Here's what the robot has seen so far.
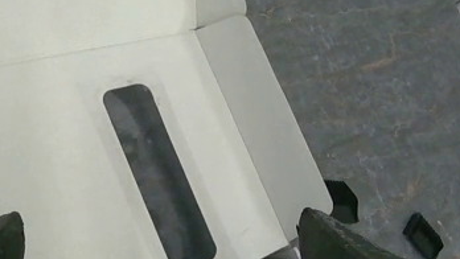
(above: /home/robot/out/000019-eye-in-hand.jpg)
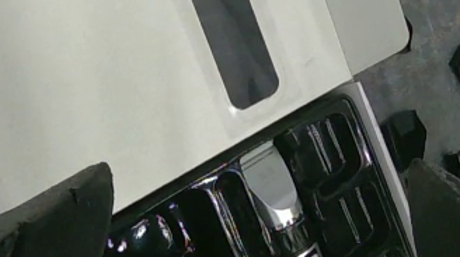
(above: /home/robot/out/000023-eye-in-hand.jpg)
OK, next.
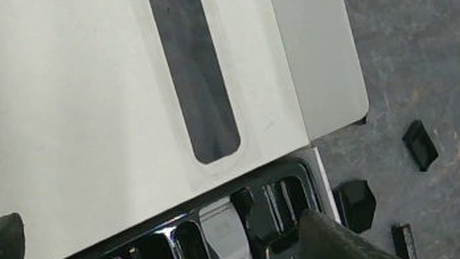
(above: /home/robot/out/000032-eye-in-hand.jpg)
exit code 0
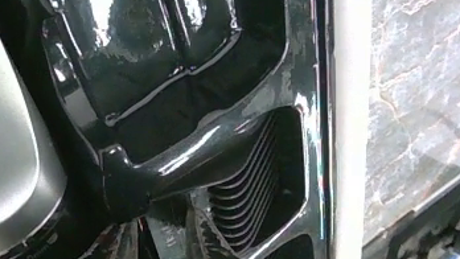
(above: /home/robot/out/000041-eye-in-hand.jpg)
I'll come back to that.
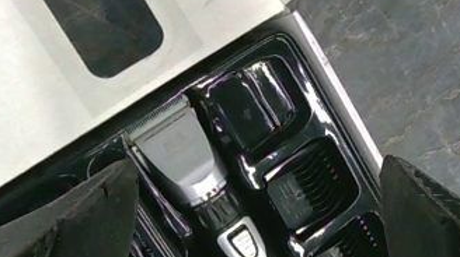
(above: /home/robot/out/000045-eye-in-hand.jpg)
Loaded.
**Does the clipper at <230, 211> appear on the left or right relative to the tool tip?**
left

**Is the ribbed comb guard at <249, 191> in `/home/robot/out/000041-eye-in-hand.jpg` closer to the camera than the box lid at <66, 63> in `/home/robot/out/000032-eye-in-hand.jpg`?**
yes

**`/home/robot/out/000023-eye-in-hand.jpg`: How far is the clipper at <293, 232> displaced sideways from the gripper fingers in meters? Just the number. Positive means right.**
0.022

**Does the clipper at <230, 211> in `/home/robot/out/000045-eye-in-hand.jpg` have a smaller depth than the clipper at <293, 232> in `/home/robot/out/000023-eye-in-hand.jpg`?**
yes

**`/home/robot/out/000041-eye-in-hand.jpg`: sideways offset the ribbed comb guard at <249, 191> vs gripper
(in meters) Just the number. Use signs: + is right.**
0.026

